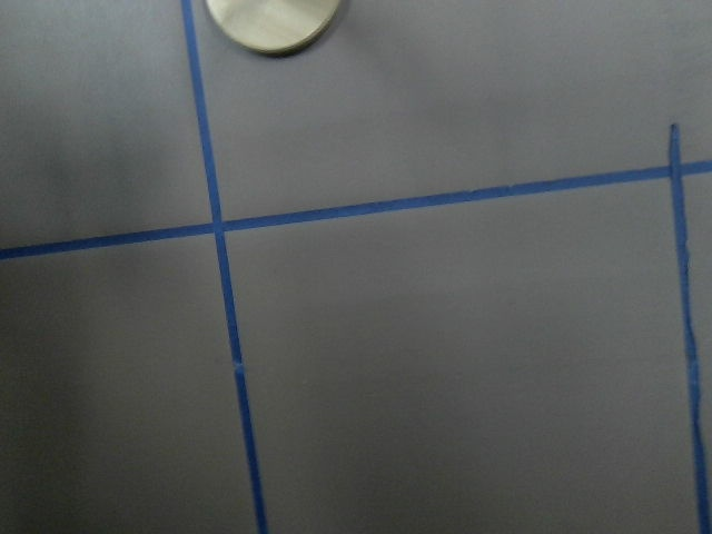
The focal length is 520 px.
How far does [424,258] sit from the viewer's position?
0.459 metres

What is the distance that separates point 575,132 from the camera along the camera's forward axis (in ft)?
1.423

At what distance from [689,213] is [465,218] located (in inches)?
7.16

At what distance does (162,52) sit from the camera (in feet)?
1.567

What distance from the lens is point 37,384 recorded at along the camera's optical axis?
1.717 ft

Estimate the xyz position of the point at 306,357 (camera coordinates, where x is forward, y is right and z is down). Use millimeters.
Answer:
(482, -47, 82)

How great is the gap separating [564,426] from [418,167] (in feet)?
0.858

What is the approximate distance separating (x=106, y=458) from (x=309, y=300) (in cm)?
26.7

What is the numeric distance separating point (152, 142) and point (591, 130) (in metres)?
0.391

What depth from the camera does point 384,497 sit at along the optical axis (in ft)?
1.583

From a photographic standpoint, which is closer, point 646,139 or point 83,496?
point 646,139

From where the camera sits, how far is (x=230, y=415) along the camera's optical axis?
0.497 metres

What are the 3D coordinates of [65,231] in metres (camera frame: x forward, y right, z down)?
(0.506, -0.285, -0.037)

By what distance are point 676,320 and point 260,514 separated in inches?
16.41

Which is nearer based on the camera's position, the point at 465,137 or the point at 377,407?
the point at 465,137

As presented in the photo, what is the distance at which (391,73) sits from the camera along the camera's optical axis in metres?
0.451

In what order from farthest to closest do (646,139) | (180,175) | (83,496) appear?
(83,496), (180,175), (646,139)

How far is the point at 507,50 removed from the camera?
436mm

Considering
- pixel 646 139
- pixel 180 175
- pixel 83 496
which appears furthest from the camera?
pixel 83 496

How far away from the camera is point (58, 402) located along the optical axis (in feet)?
1.712

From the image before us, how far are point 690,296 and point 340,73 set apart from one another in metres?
0.353

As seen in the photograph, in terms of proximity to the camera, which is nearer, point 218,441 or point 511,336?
point 511,336

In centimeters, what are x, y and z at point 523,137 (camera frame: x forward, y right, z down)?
(44.0, 14.2, -11.3)
